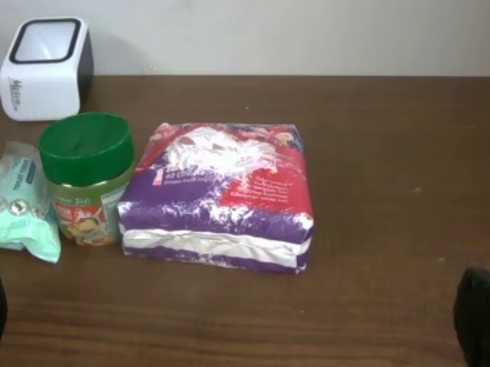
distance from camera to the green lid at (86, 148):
12.1 inches
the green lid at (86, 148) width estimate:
2.4 inches
